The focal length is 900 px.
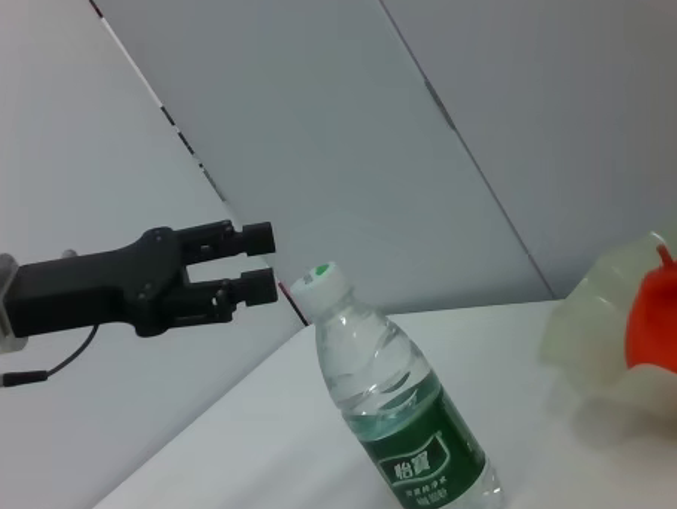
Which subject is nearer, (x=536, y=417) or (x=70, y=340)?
(x=536, y=417)

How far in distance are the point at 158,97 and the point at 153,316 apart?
0.584m

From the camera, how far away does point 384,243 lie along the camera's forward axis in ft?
3.022

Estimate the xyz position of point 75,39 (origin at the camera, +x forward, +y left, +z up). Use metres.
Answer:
(0.999, 0.291, 0.238)

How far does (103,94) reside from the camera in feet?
3.322

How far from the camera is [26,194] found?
3.142ft

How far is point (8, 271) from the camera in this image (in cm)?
52.6

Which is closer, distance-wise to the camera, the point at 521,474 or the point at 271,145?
the point at 521,474

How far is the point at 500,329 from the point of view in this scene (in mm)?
770

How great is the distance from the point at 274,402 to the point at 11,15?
0.495 metres

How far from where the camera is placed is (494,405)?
0.661 meters

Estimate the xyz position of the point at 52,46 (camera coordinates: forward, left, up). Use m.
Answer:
(0.984, 0.310, 0.226)

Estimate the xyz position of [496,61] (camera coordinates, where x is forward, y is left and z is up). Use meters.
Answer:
(0.684, -0.120, 0.147)

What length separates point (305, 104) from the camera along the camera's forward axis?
2.863 ft

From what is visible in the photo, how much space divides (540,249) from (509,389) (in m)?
0.155

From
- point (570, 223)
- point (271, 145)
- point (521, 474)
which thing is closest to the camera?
point (521, 474)

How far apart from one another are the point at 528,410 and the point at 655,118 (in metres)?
0.220

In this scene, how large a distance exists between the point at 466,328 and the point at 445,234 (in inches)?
3.63

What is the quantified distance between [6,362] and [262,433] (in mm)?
281

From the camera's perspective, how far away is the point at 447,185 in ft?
2.648

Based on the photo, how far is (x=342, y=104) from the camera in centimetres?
83.5

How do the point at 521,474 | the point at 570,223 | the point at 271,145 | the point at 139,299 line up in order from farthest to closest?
1. the point at 271,145
2. the point at 570,223
3. the point at 521,474
4. the point at 139,299
